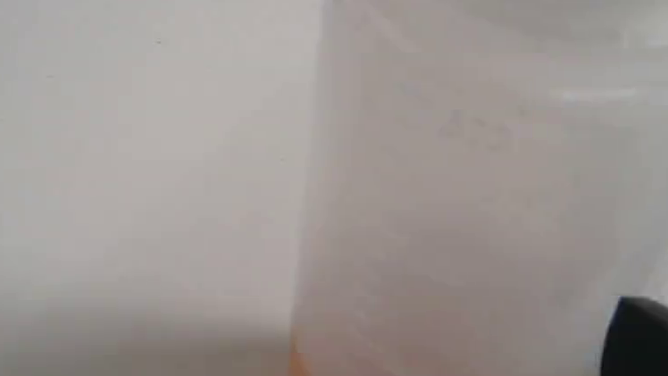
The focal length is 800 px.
camera proximity the point at (88, 91) vs the point at (31, 258): point at (31, 258)
camera proximity the point at (222, 158) vs the point at (36, 277): point at (36, 277)
camera proximity the point at (1, 77) vs the point at (28, 324): point at (28, 324)
measured distance the point at (31, 258) to the point at (28, 324) (centimeters): 2.5
